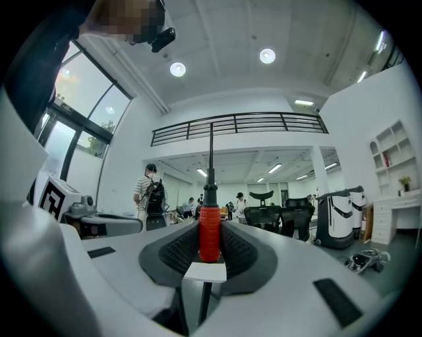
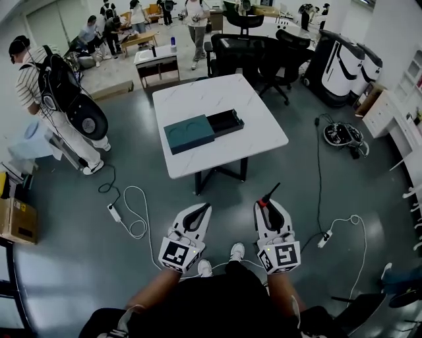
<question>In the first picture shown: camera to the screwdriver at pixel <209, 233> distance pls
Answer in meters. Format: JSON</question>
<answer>{"answer_m": 0.09}</answer>
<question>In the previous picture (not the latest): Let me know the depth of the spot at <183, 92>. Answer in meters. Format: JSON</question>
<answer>{"answer_m": 3.45}</answer>
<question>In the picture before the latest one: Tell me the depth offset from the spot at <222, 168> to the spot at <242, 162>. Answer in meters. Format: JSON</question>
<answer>{"answer_m": -0.63}</answer>
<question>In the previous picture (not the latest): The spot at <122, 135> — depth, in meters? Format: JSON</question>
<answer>{"answer_m": 2.16}</answer>
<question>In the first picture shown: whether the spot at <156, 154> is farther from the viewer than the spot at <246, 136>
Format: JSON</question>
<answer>{"answer": true}</answer>
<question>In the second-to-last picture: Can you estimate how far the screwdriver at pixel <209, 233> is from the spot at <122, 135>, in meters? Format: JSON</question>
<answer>{"answer_m": 3.41}</answer>
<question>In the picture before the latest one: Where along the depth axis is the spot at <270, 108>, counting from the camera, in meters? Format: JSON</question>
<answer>{"answer_m": 2.78}</answer>
